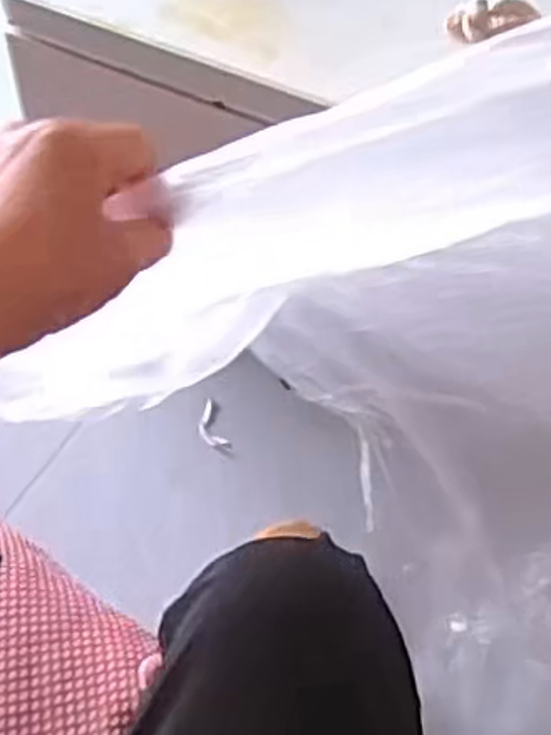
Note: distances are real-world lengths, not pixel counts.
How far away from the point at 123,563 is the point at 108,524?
52 mm

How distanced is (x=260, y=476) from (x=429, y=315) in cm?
47.6

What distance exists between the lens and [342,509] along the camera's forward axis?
110.7 cm

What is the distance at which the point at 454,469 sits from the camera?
2.813 ft

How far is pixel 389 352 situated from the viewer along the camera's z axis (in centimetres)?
75.9

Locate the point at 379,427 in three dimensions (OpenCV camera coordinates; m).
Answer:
(0.086, 0.049, 0.843)

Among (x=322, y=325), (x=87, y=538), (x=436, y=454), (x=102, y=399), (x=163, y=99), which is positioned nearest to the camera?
(x=102, y=399)

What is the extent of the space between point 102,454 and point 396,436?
0.427 metres

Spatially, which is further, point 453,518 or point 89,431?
point 89,431

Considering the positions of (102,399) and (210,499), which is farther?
(210,499)

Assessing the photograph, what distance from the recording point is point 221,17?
90.6 centimetres

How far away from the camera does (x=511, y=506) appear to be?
836mm

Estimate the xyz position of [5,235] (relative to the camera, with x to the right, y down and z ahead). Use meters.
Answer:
(-0.090, -0.044, 0.329)

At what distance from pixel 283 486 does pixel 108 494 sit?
19.5 cm

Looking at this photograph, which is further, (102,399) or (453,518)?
(453,518)

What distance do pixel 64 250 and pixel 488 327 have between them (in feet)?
1.357

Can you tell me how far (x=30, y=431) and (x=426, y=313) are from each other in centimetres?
60.8

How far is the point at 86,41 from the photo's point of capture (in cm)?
94.0

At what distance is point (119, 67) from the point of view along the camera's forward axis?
0.950 metres

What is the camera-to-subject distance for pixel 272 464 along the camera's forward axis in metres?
1.153

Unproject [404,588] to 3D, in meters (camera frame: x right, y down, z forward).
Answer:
(0.119, 0.203, 0.961)

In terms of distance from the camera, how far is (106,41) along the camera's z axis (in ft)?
3.059

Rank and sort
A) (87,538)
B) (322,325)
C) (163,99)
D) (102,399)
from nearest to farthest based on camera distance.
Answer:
1. (102,399)
2. (322,325)
3. (163,99)
4. (87,538)
